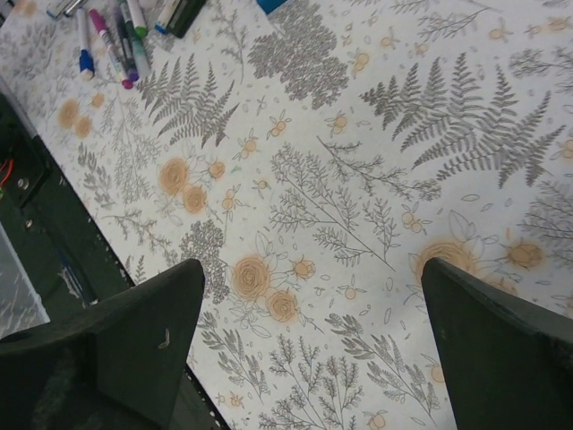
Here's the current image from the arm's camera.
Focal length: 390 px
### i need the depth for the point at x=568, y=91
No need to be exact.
10 in or so.

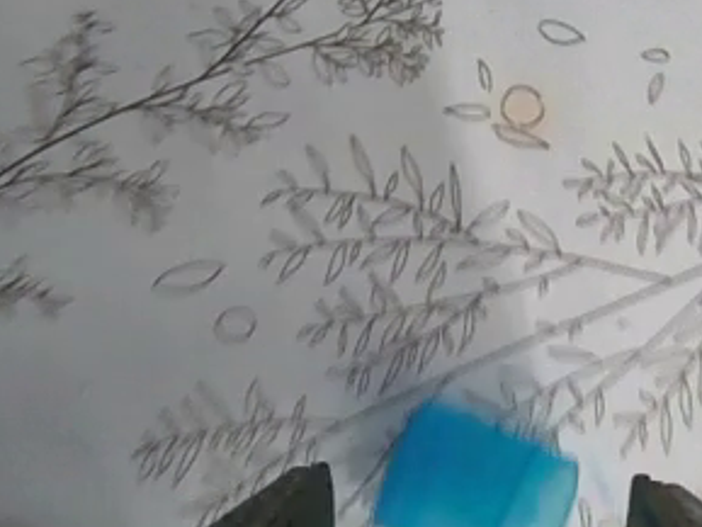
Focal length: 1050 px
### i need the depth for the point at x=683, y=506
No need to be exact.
5 in or so.

